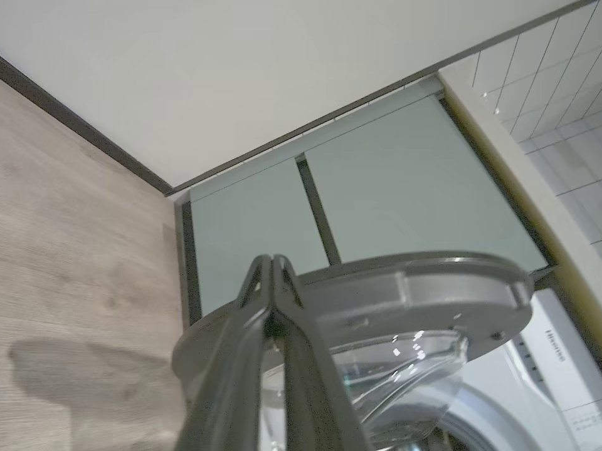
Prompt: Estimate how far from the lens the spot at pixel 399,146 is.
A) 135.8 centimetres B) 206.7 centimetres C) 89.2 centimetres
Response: C

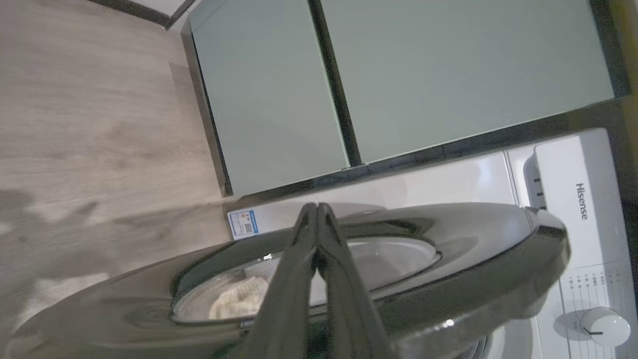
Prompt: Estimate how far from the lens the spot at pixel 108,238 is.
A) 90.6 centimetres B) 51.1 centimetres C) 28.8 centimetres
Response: B

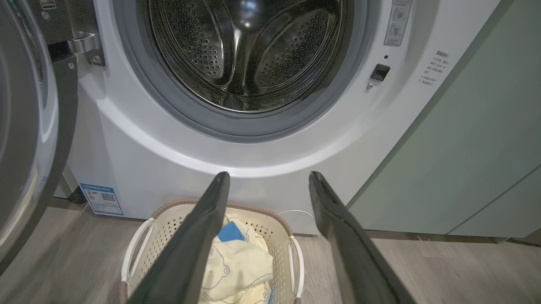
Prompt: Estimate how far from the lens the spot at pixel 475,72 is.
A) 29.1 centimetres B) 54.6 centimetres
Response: A

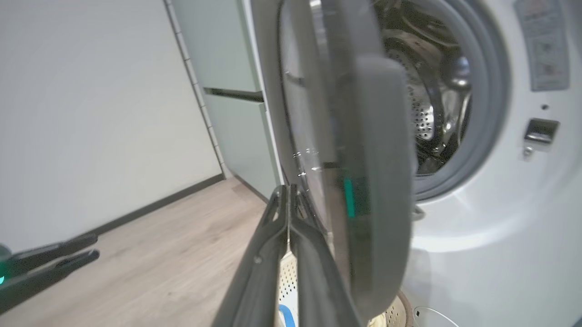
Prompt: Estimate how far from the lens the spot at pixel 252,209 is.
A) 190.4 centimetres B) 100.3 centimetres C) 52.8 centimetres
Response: B

